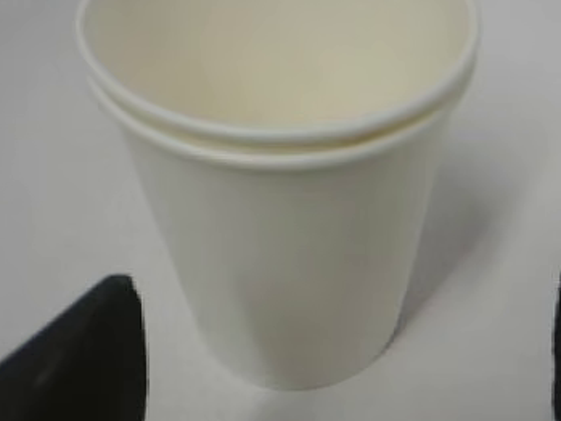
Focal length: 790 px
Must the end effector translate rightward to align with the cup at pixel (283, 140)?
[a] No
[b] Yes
a
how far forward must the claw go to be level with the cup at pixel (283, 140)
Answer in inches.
0.5 in.
